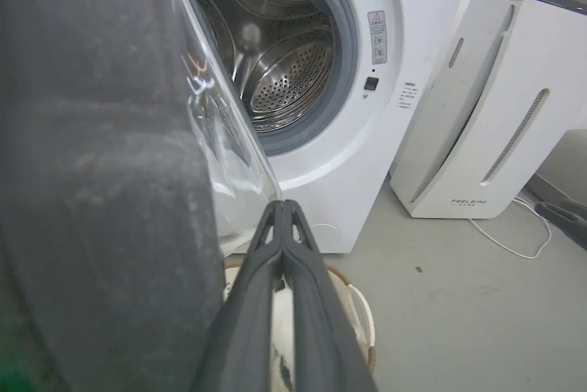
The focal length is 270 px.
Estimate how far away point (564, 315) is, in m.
0.72
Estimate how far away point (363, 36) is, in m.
0.43
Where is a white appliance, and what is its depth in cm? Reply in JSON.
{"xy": [490, 111], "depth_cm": 69.9}
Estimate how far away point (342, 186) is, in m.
0.60
